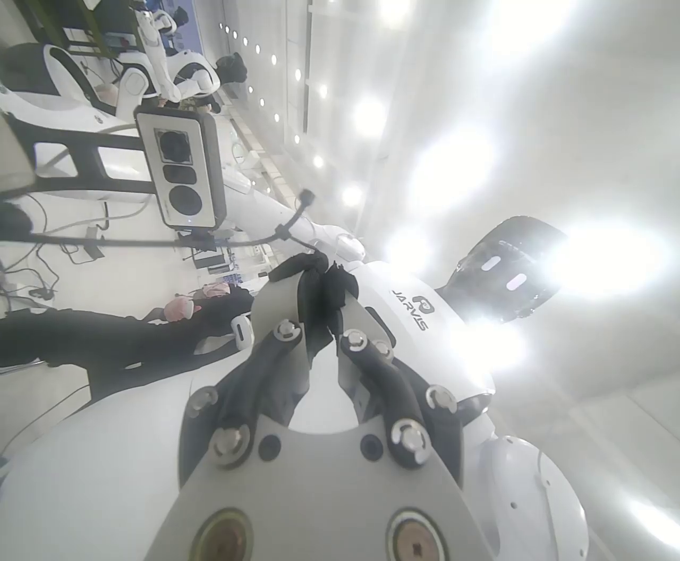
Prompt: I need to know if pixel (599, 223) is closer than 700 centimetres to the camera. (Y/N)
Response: Y

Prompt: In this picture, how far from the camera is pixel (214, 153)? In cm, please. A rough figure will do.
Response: Somewhere near 15 centimetres.

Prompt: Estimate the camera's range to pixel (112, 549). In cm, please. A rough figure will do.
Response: Depth: 22 centimetres.

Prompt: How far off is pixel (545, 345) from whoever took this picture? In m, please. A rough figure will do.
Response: Around 3.32 metres.

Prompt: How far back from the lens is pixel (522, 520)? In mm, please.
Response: Roughly 251 millimetres.

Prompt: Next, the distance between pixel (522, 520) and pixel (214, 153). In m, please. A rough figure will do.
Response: About 0.45 metres.

